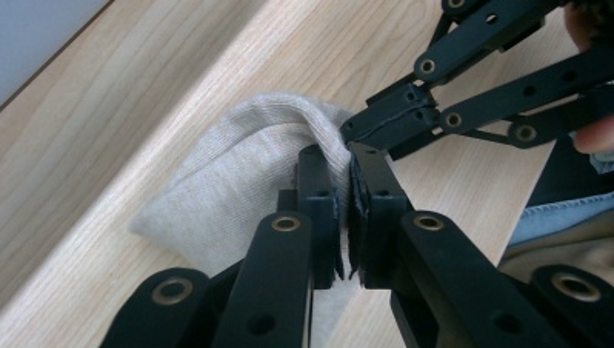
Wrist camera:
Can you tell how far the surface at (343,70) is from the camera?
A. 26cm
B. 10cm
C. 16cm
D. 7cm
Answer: C
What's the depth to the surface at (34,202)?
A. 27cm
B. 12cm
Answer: B
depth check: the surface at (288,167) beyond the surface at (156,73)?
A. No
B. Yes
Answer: A
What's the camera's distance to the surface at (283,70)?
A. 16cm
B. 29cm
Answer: A
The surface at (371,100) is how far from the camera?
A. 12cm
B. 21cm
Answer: A
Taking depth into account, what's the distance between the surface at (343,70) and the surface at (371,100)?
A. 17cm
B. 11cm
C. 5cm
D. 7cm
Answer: C
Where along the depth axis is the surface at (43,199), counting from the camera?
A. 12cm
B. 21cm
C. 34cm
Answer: A
